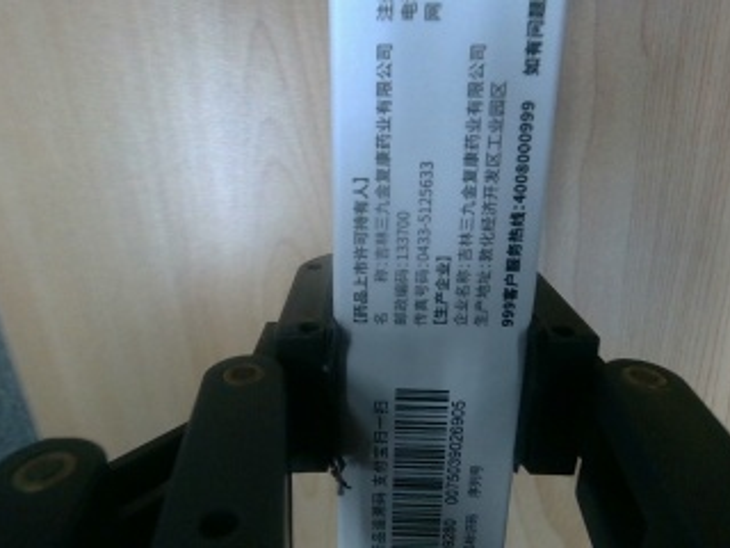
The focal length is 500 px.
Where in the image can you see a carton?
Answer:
(x=445, y=275)
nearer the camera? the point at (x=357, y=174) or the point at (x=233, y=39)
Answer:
The point at (x=357, y=174)
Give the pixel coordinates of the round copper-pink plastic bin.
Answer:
Not in view
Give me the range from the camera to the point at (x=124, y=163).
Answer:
About 7.2 in
